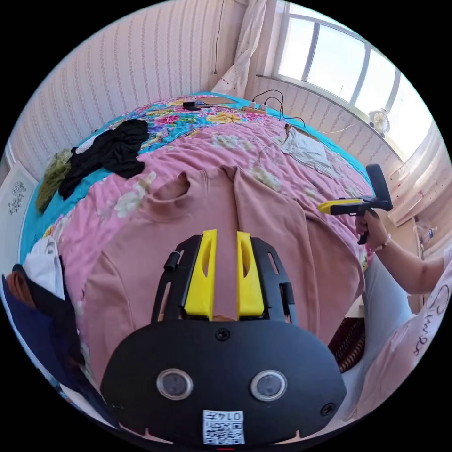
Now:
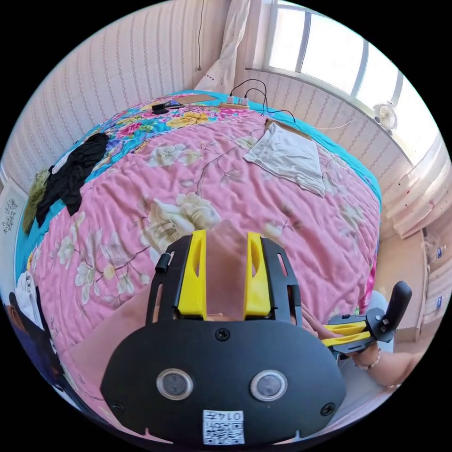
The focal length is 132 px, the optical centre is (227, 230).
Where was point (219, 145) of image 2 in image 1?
[261, 140]
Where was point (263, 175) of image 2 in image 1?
[295, 162]
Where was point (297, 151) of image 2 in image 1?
[312, 149]
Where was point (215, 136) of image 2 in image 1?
[255, 133]
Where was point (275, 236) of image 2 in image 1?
[312, 194]
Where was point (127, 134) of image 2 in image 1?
[167, 123]
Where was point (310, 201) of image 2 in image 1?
[326, 180]
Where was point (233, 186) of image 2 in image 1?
[280, 166]
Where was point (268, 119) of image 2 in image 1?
[287, 124]
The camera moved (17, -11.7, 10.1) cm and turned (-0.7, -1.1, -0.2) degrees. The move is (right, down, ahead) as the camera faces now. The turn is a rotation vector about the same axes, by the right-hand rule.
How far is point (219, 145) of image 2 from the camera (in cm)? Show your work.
Same point in image 1: (261, 140)
Lens distortion: too large to triangulate
Estimated depth ≈ 33.7 cm
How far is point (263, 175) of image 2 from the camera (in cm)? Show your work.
Same point in image 1: (295, 162)
Lens distortion: too large to triangulate
Estimated depth ≈ 29.6 cm
